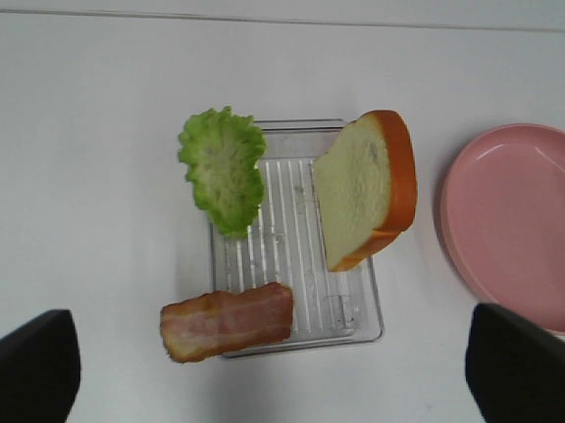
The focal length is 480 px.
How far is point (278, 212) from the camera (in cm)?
45.2
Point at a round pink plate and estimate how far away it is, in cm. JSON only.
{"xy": [515, 191], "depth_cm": 49.5}
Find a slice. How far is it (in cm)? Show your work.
Location: (365, 178)
Edges: (356, 120), (376, 251)
Apparent span = sqrt((376 - 356)^2 + (251 - 120)^2) = 133 px
Physical span ≈ 10.2 cm
Distance = focal length * physical span / apparent span = 480 * 10.2 / 133 = 36.8 cm
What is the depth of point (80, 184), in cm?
43.0
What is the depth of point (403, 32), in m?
0.544
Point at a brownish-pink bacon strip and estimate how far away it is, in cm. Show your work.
Location: (219, 322)
Edges: (221, 291), (235, 349)
Apparent span = sqrt((235 - 221)^2 + (349 - 291)^2) = 60 px
Physical span ≈ 4.6 cm
Distance = focal length * physical span / apparent span = 480 * 4.6 / 60 = 36.8 cm
